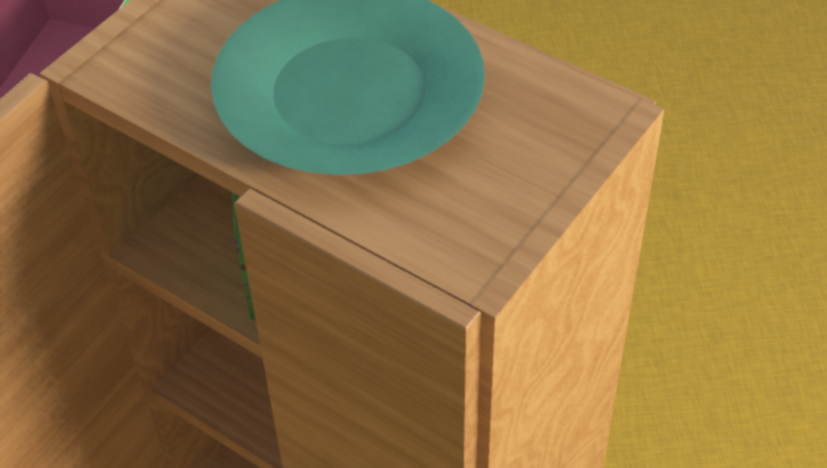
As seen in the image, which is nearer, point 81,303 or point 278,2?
point 278,2

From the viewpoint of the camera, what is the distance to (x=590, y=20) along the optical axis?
1.90 meters

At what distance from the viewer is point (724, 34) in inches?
73.78

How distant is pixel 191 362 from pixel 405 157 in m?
0.41

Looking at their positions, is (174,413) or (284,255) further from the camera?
(174,413)

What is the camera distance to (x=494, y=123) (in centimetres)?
80.3

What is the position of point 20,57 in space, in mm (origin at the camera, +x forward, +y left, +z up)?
(1865, 538, 243)

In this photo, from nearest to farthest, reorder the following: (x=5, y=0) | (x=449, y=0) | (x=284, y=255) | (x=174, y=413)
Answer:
1. (x=284, y=255)
2. (x=174, y=413)
3. (x=5, y=0)
4. (x=449, y=0)

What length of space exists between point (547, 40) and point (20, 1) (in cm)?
71.7

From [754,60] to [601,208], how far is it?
1.13m

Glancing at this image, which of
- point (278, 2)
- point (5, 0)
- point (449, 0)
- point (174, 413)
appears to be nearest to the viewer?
point (278, 2)

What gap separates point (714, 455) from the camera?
1.45m

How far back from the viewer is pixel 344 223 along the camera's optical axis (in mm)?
755

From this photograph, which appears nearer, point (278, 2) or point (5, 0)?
point (278, 2)

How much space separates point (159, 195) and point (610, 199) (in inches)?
13.81

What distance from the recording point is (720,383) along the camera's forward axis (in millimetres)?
1507

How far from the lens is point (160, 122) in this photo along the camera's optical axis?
0.81m

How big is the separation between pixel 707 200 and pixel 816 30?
0.36m

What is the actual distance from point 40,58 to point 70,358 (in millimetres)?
976

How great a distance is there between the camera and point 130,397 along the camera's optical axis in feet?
3.56

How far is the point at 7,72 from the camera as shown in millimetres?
1839

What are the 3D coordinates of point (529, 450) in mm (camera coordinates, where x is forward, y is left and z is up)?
(894, -76, -143)

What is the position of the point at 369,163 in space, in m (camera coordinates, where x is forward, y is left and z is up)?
(0.764, 0.025, 0.040)
